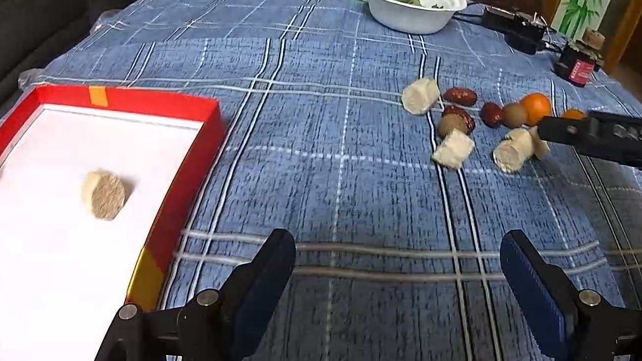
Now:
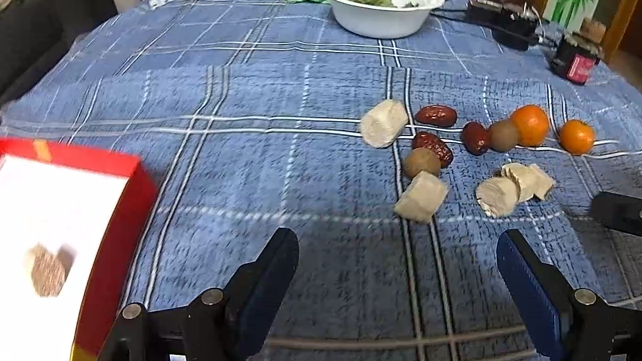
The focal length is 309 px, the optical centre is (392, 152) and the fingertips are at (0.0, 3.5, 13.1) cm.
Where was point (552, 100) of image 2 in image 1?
[554, 93]
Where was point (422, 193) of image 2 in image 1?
[456, 142]
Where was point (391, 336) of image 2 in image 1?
[433, 248]
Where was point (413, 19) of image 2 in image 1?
[439, 19]
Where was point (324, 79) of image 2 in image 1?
[368, 59]
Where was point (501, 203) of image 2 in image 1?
[514, 160]
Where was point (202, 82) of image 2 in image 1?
[259, 52]
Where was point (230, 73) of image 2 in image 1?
[286, 47]
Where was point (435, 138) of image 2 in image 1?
[461, 110]
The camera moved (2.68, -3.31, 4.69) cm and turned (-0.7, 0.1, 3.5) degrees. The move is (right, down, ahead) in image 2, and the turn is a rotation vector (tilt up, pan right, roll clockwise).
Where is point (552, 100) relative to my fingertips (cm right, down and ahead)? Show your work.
Same point in image 1: (554, 93)
Lens distortion: too large to triangulate
Depth ≈ 26.9 cm
Right of the camera ≈ 15.6 cm
Down from the camera ≈ -5.1 cm
From the fingertips = (right, down, depth) - fingertips = (15.6, -5.1, 26.9) - (0.0, 3.5, 13.1) = (15.6, -8.6, 13.8) cm
If I closed now, would that point be between the fingertips? no
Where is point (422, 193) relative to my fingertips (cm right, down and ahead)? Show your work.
Same point in image 1: (456, 142)
Lens distortion: small
Corrected for the turn = (456, 142) rotated by (0.7, -0.1, -3.5) degrees = (455, 134)
Parallax in y = 134 - 193 = -59 px
Pixels from centre = 134 - 152 = -18 px
Depth = (focal length * move down - pixels from centre * move ahead) / parallax = (309 * (-3.31) - (-18) * 4.69) / (-59) = (-1022.79 - (-84.42)) / (-59) = -938.37 / (-59) = 15.9 cm
Right of the camera = (x - centre x) * depth / focal length = (422 - 392) * 15.9 / 309 = 1.5 cm
Down from the camera = (y - centre y) * depth / focal length = (193 - 152) * 15.9 / 309 = 2.1 cm
From the fingertips = (right, down, depth) - fingertips = (1.5, 2.1, 15.9) - (0.0, 3.5, 13.1) = (1.5, -1.4, 2.8) cm
If I closed now, would that point be between the fingertips? no
